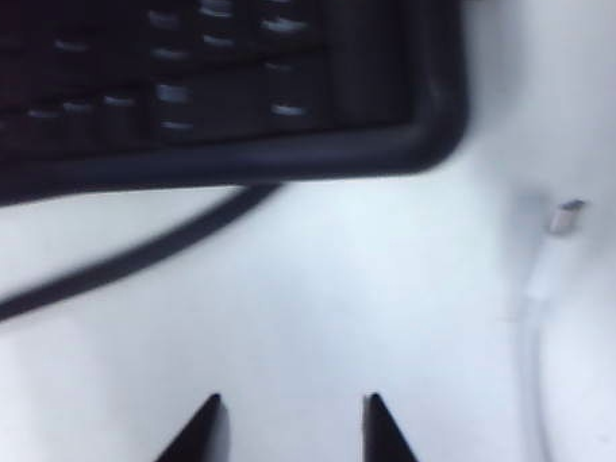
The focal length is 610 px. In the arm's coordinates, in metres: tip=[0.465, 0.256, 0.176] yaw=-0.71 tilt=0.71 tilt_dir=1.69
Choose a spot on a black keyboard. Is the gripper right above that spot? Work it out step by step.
Black keyboard: at (147, 11)
Going straight down, the gripper lands at: (486, 277)
Offset right in the picture ≈ -0.085 m
Offset up in the picture ≈ 0.070 m
Picture right, in the arm's axes = (cos(yaw), sin(yaw)) = (cos(-0.71), sin(-0.71)) = (0.758, -0.652)
Picture up, in the arm's axes = (-sin(yaw), cos(yaw)) = (0.652, 0.758)
Move = offset right × picture right + offset up × picture up = -0.085 × (0.758, -0.652) + 0.070 × (0.652, 0.758) = (-0.019, 0.108) m
Goal = tip + move = (0.465, 0.256) + (-0.019, 0.108) = (0.446, 0.364) m
Distance to move = √((-0.019)² + 0.108²) = 0.110 m
Lined up (within 0.02 m)? 0.110 ≥ 0.02, so no
